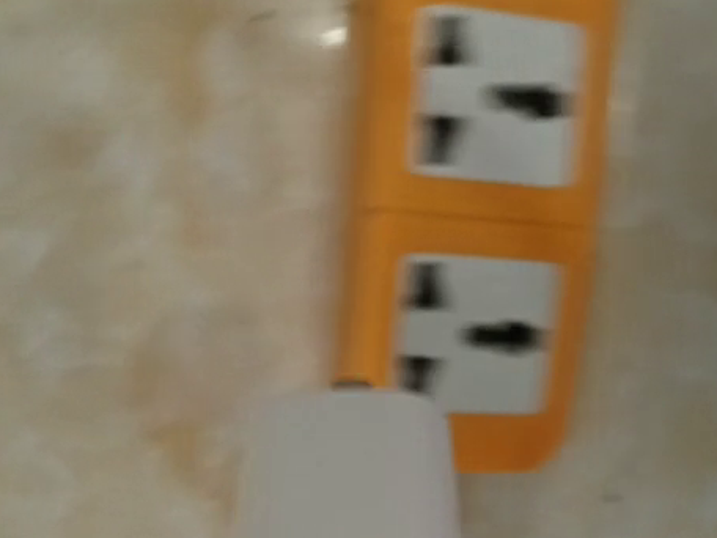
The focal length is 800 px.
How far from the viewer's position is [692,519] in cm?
22.4

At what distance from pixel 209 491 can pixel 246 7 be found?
117 mm

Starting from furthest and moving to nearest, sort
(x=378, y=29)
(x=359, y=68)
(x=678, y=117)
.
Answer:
(x=678, y=117)
(x=359, y=68)
(x=378, y=29)

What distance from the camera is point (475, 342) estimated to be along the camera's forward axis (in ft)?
0.546

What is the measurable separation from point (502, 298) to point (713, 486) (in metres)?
0.112

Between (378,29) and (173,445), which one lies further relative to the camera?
(173,445)

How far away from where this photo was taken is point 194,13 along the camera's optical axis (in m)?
0.173

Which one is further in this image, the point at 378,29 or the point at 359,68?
the point at 359,68

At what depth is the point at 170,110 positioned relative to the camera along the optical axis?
176 millimetres

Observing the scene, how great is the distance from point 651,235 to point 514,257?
6.0 cm

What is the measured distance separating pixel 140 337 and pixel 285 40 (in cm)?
7.7

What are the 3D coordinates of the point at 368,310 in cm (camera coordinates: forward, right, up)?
(16.2, 0.2, -0.8)

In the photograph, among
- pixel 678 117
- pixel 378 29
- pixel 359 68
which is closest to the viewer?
pixel 378 29

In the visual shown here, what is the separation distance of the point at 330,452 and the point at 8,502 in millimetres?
133

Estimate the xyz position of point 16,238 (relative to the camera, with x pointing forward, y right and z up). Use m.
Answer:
(0.174, -0.078, 0.007)

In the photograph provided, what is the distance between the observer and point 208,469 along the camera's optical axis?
19.3 cm

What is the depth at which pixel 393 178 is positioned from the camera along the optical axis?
6.20 inches

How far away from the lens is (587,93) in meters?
0.161

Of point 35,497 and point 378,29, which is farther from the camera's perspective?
point 35,497

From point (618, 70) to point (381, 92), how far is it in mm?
75

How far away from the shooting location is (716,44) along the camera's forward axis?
198 mm

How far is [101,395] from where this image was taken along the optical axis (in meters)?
0.184

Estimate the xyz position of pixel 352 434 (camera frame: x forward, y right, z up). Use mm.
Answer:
(91, -1, -19)
